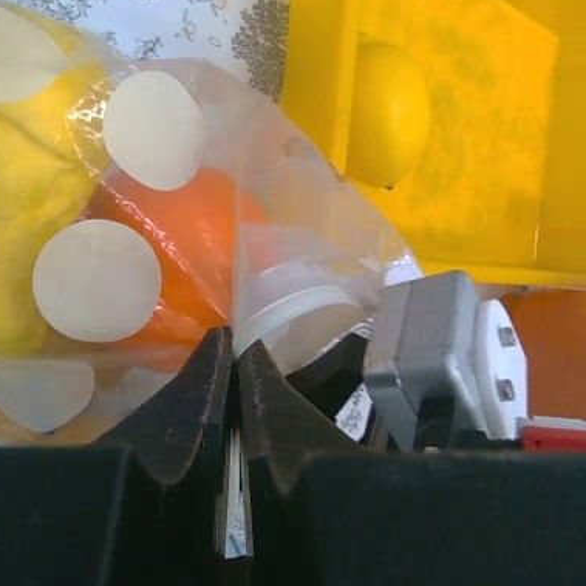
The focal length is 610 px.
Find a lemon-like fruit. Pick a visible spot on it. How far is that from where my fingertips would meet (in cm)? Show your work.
Where the fingertips would meet: pixel (234, 346), depth ~ 14.9 cm
Lemon-like fruit: pixel (391, 104), depth ~ 33.2 cm
Forward = object depth - fingertip depth = 33.2 - 14.9 = 18.3 cm
Right of the fingertips ~ 8.5 cm
Down from the fingertips ~ -11.0 cm
Distance = sqrt(forward**2 + right**2 + down**2) = sqrt(18.3**2 + 8.5**2 + (-11.0)**2) = 23.0 cm
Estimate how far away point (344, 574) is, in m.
0.030
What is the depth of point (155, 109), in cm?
16.9
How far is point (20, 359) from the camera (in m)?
0.159
